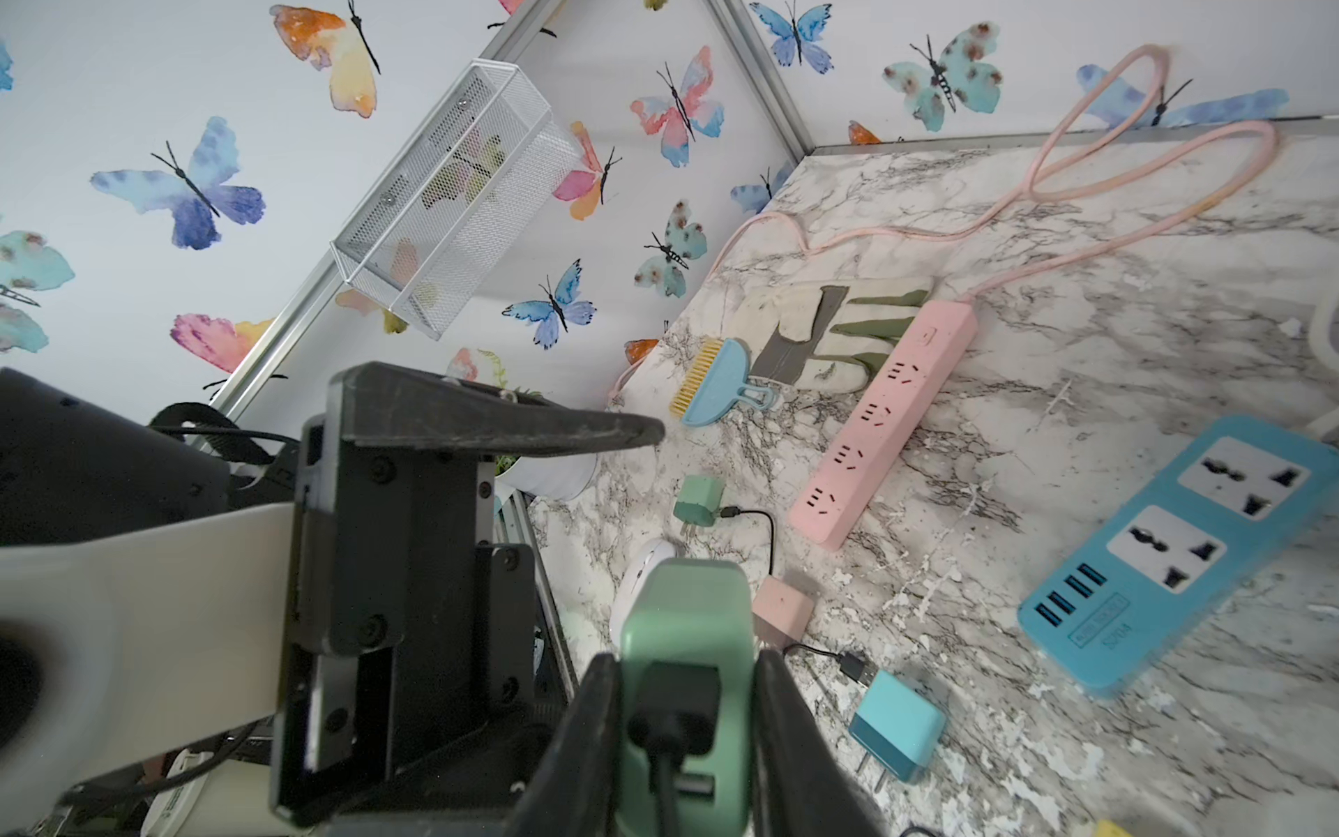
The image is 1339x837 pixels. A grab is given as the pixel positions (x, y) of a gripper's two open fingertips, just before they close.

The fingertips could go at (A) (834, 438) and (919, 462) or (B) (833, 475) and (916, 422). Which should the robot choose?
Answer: A

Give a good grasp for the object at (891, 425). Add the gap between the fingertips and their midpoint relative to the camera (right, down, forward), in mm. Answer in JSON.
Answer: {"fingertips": [[830, 437], [921, 471]], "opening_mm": 89, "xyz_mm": [173, 30, 408]}

